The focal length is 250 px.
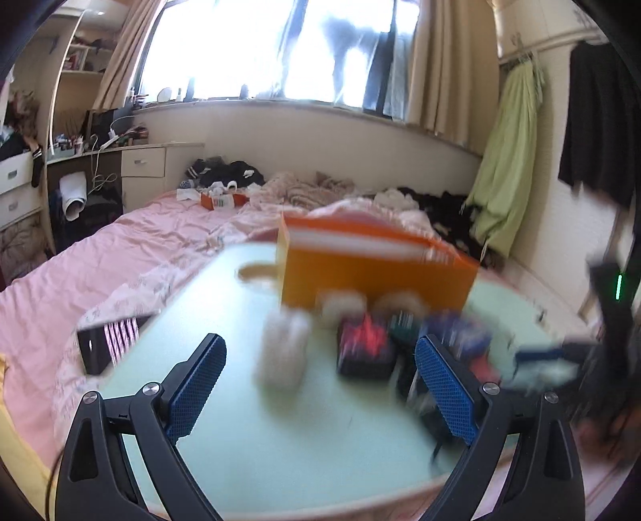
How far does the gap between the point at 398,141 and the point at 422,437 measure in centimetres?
151.4

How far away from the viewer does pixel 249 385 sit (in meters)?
0.139

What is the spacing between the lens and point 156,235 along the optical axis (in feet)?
2.293

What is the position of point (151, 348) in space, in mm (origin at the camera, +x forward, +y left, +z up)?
(142, 122, -57)

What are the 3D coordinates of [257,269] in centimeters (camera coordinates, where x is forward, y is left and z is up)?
(30.8, 7.9, 0.0)

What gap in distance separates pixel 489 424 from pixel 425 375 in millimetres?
51

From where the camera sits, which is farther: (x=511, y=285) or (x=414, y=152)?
(x=414, y=152)

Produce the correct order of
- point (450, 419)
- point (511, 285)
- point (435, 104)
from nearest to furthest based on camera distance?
1. point (450, 419)
2. point (511, 285)
3. point (435, 104)

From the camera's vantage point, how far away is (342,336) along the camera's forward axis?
0.565ft

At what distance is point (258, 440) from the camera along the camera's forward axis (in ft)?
0.341

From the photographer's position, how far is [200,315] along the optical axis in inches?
7.64

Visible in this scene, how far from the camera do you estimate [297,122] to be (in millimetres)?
1275

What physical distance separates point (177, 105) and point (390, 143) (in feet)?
4.808

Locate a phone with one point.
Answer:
(108,341)

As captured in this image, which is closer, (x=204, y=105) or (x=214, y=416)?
(x=214, y=416)

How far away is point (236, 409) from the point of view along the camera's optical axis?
11.9 cm

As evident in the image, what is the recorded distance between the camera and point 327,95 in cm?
127.6

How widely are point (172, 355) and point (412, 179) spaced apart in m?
1.525
